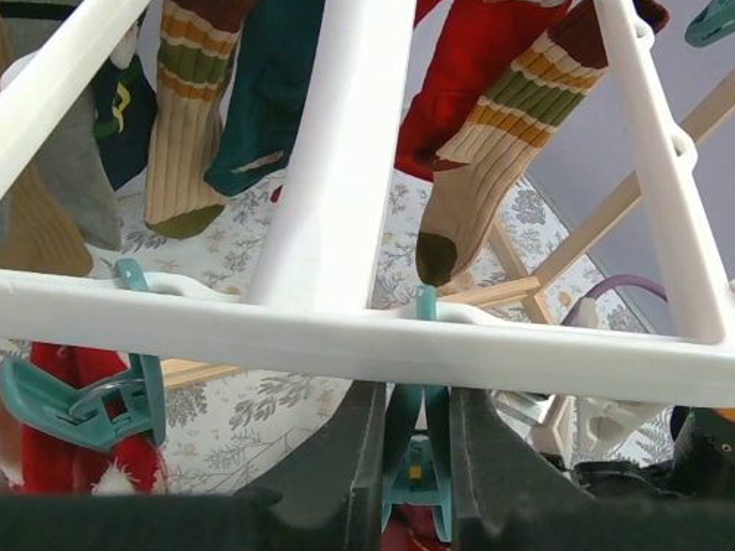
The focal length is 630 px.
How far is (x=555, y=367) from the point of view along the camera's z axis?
10.7 centimetres

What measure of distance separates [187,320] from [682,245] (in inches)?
4.10

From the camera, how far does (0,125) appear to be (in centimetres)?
14.8

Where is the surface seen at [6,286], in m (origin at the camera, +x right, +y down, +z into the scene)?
(-0.060, 0.002, 0.112)

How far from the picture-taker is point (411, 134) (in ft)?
1.560

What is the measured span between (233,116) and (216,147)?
0.140 feet

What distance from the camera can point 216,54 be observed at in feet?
1.422

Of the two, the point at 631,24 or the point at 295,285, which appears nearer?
the point at 295,285

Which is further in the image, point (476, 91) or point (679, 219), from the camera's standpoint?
point (476, 91)

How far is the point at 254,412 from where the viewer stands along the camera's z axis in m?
0.578

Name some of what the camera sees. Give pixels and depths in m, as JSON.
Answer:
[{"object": "teal clip", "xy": [418, 471], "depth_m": 0.119}]

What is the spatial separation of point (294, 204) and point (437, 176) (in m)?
0.395

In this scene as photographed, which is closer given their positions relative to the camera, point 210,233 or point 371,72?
point 371,72

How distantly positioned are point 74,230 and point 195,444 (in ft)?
0.661

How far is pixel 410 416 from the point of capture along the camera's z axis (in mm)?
115

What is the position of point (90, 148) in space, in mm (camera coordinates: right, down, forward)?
(-201, -92, 484)

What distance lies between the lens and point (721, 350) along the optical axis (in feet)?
0.348

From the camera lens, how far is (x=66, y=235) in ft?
1.724
